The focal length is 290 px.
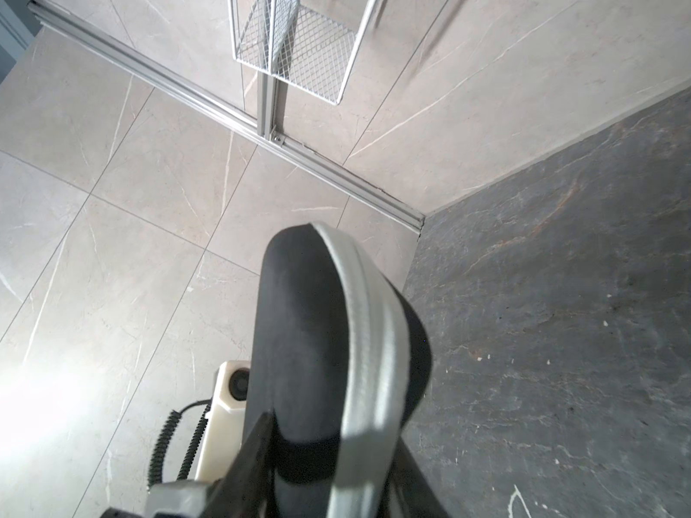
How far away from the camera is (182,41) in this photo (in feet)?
1.722

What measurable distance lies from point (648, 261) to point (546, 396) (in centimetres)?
13.6

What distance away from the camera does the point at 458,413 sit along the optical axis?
36.5 centimetres

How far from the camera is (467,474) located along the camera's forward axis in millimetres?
320

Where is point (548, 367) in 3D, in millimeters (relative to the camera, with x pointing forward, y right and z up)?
(293, 194, -98)

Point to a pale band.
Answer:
(368,337)

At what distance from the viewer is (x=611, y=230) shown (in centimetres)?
29.4

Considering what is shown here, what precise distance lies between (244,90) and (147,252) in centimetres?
37.2

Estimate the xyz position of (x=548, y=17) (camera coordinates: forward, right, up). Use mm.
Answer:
(302, 200, 222)

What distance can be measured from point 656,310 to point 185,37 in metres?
0.727

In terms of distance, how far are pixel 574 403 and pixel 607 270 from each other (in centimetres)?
11.6

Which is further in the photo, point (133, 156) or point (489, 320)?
point (133, 156)

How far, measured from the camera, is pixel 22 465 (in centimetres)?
47.1

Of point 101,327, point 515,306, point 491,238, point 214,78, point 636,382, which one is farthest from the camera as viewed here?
point 214,78

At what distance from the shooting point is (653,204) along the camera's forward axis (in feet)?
0.892

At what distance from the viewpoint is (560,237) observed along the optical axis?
0.341 meters

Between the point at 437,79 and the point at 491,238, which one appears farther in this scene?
the point at 491,238

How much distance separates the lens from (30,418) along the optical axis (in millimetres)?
483
